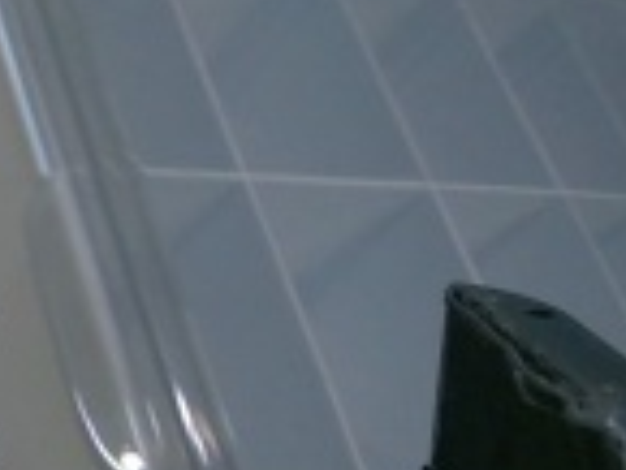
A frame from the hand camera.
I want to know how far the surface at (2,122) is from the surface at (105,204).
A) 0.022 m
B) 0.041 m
B

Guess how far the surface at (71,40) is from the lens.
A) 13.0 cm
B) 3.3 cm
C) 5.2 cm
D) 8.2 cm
A

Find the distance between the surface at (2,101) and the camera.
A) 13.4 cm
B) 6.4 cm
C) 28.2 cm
A

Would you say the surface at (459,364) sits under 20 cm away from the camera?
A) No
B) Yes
B

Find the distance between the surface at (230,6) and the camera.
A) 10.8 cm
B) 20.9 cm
B

